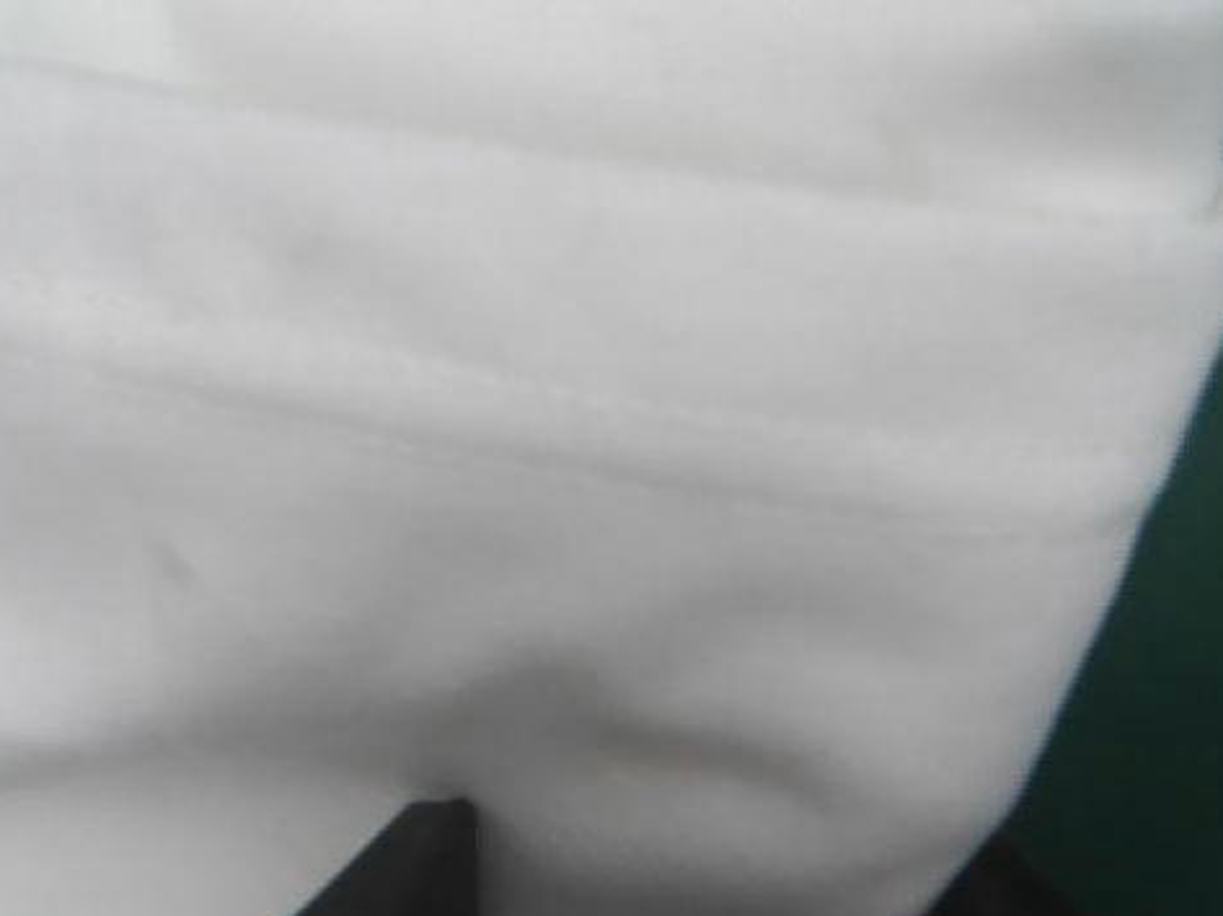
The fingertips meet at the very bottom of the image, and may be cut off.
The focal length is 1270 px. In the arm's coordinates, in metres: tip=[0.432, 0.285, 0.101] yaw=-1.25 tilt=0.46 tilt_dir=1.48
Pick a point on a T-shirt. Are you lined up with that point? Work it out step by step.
T-shirt: at (632, 389)
Going straight down, the gripper lands at: (706, 882)
Gap right in the image ≈ -0.007 m
Gap up in the image ≈ 0.048 m
Image right, in the arm's axes = (cos(yaw), sin(yaw)) = (cos(-1.25), sin(-1.25)) = (0.315, -0.949)
Image up, in the arm's axes = (-sin(yaw), cos(yaw)) = (0.949, 0.315)
Move = gap right · image right + gap up · image up = -0.007 · (0.315, -0.949) + 0.048 · (0.949, 0.315) = (0.043, 0.022) m
Target = tip + move = (0.432, 0.285) + (0.043, 0.022) = (0.475, 0.307) m
Length of the move = √(0.043² + 0.022²) = 0.048 m
Lined up (within 0.02 m)? 0.048 ≥ 0.02, so no
